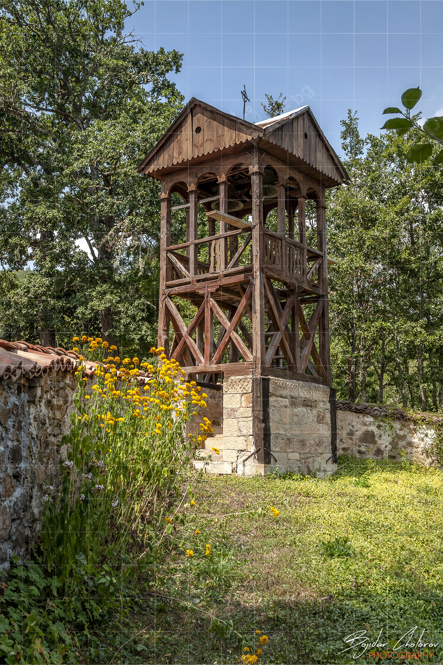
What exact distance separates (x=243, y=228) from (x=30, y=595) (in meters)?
7.96

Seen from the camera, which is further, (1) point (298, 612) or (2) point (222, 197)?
(2) point (222, 197)

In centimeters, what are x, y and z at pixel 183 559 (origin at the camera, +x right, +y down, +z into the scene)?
(-33, 194, 492)

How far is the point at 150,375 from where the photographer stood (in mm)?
6621

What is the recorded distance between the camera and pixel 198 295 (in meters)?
11.8

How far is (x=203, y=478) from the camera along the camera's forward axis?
24.9 ft

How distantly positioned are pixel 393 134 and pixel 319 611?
16630 mm

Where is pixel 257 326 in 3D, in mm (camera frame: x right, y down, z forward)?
(615, -109, 9844)

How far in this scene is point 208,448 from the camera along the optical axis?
10.6m

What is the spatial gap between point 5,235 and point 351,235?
405 inches

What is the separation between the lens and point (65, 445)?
4.70 meters

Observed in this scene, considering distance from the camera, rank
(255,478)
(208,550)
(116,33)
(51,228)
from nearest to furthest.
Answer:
(208,550) < (255,478) < (51,228) < (116,33)

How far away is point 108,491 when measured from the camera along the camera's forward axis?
4.34 m

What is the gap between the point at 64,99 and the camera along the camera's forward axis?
1958 centimetres

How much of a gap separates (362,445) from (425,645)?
9305 mm

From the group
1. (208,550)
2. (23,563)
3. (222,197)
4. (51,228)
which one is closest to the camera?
(23,563)

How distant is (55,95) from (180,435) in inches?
691

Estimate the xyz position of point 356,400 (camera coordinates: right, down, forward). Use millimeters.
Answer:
(4315, 2155, 18281)

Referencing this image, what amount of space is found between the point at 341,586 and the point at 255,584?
73cm

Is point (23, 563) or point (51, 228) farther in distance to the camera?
point (51, 228)

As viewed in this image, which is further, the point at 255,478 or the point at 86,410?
the point at 255,478

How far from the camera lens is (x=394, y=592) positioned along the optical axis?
186 inches

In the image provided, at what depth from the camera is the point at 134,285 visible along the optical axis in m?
16.9
